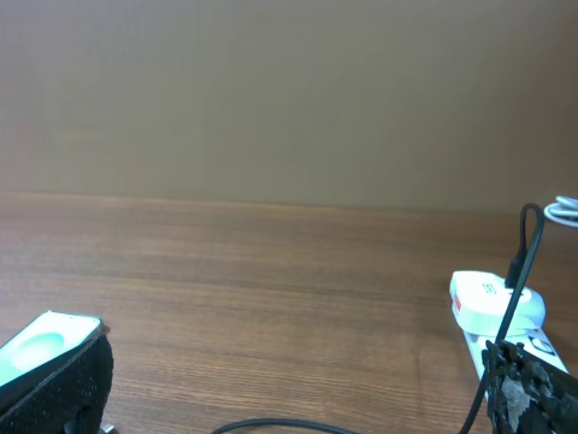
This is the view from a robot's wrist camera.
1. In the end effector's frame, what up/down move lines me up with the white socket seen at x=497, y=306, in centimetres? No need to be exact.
down 13 cm
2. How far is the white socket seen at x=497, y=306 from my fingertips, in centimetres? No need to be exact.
approximately 28 cm
